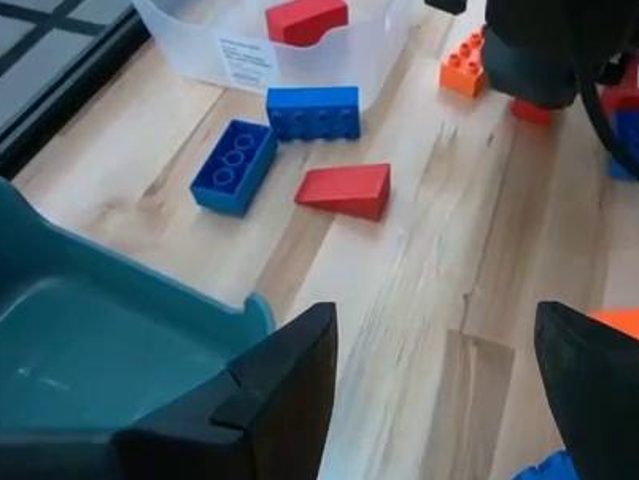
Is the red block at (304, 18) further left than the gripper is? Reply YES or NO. YES
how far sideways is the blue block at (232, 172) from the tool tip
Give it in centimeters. Looks like 11.2 centimeters left.
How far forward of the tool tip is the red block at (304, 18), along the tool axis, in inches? About 13.2 inches.
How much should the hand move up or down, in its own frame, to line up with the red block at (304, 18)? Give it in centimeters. Shift 8.1 centimeters up.
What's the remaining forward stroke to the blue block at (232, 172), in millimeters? Approximately 232 millimeters.
